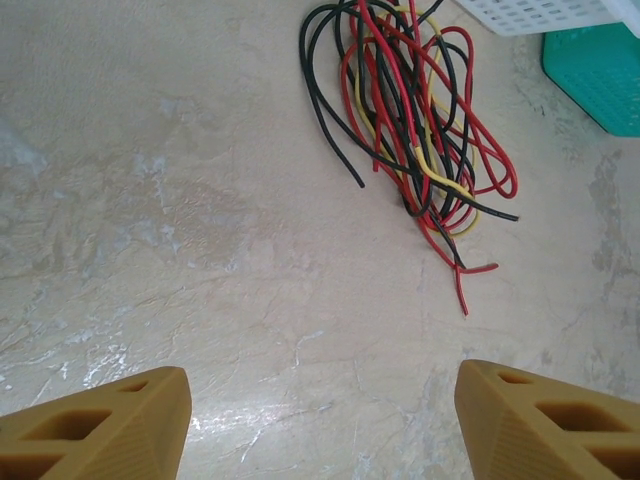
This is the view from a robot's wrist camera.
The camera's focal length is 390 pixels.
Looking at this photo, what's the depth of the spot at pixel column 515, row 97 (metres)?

Roughly 0.369 m

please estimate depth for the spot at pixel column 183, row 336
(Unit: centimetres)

Roughly 19.3 cm

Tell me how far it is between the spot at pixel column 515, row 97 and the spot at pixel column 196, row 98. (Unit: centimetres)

Roughly 31.1 cm

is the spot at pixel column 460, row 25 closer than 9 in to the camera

No

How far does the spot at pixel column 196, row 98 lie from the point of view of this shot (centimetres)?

Roughly 19.7 cm

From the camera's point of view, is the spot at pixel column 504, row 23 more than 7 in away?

Yes

